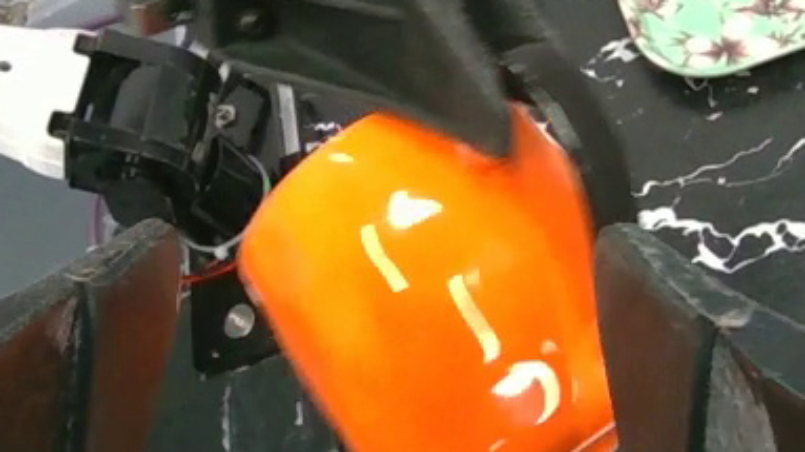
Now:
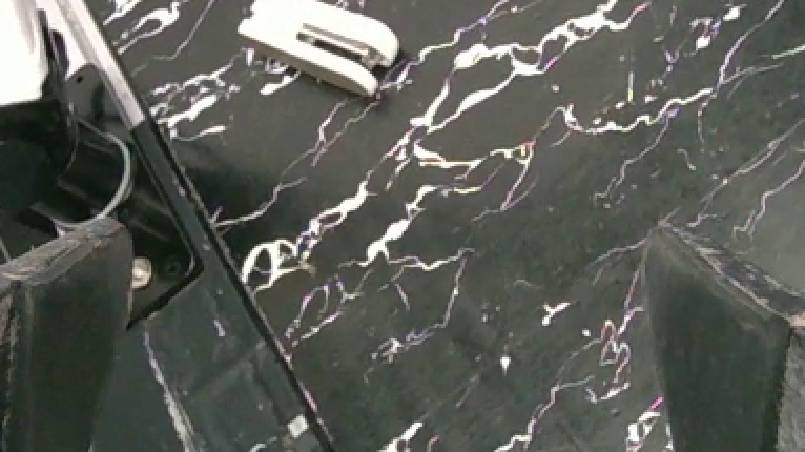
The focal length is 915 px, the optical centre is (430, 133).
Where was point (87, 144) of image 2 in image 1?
[228, 171]
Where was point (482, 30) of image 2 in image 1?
[677, 192]
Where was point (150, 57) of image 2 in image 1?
[324, 87]
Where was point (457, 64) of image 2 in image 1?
[635, 221]
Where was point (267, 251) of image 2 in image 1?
hidden
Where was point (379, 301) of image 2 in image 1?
out of view
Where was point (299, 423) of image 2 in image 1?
out of view
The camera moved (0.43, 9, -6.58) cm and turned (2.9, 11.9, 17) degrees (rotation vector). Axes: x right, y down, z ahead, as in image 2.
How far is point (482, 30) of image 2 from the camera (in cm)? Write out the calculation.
In image 1: (677, 192)
Lens distortion: small
Corrected for the turn = (677, 192) rotated by (-2.9, -11.9, -17) degrees = (497, 190)
Parallax in y = 190 - 30 = 160 px
Pixels from centre = 190 - 133 = 57 px
Depth = (focal length * move down - pixels from centre * move ahead) / parallax = (915 * 9 - 57 * (-6.58)) / 160 = (8235 - (-375.06)) / 160 = 8610.06 / 160 = 53.8 cm
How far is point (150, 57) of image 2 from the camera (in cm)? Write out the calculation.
In image 1: (324, 87)
Lens distortion: small
Corrected for the turn = (324, 87) rotated by (-2.9, -11.9, -17) degrees = (124, 195)
Parallax in y = 195 - 57 = 138 px
Pixels from centre = 195 - 133 = 62 px
Depth = (focal length * move down - pixels from centre * move ahead) / parallax = (915 * 9 - 62 * (-6.58)) / 138 = (8235 - (-407.96)) / 138 = 8642.96 / 138 = 62.6 cm
